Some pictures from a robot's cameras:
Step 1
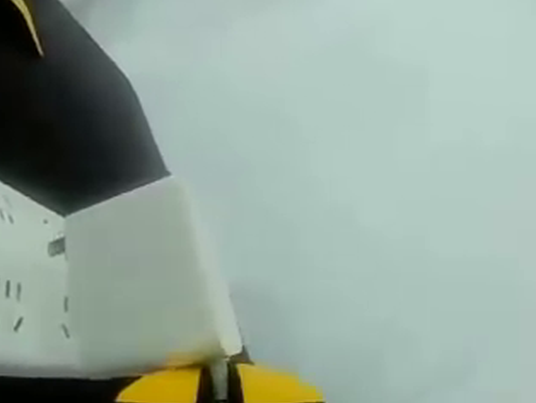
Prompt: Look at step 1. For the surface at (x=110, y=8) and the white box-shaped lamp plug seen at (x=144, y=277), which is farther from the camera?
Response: The surface at (x=110, y=8)

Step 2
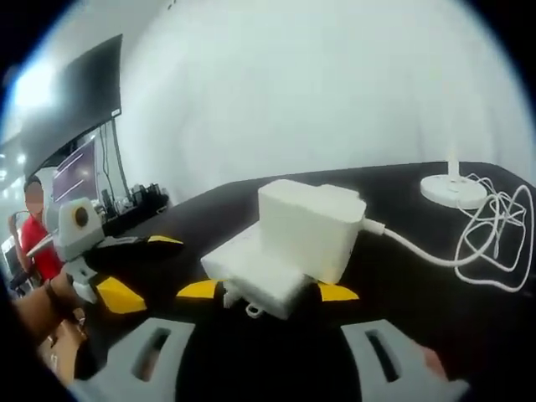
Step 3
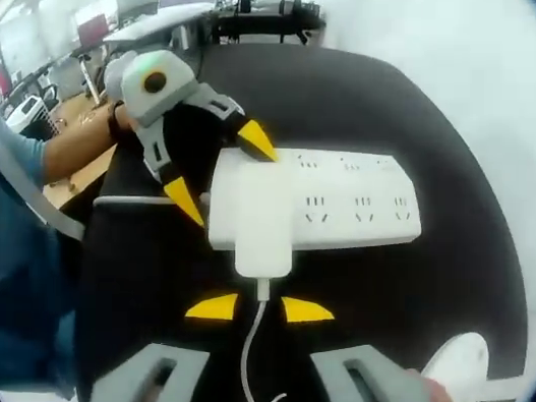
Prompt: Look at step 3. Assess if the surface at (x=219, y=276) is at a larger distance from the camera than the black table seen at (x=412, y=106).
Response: Nope

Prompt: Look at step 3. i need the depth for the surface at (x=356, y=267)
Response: 177 millimetres

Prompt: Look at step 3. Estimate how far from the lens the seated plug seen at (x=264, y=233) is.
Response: 158 millimetres

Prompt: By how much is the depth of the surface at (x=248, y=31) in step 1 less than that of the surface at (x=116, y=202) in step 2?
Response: 256 millimetres

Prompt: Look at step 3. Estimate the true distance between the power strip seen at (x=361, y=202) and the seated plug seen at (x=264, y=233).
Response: 90 millimetres

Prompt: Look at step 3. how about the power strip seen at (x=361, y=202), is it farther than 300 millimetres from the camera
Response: Nope

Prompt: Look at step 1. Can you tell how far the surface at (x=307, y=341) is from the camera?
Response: 582 millimetres

